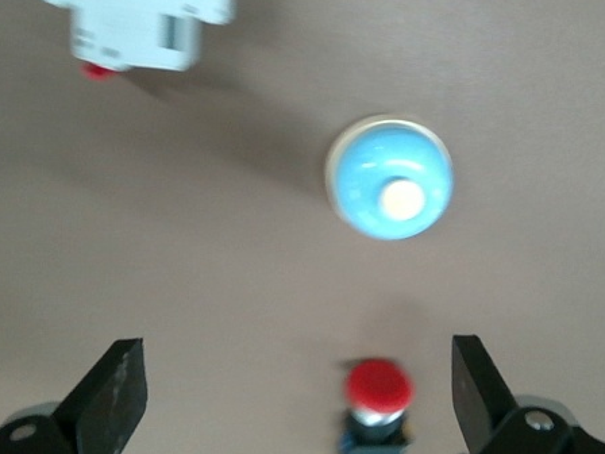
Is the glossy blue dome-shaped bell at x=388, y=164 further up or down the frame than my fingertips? Up
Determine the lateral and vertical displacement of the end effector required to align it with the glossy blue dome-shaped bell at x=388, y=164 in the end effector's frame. 3.8 centimeters to the right, 4.6 centimeters up
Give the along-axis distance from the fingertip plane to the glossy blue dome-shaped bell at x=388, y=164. About 9.1 centimeters
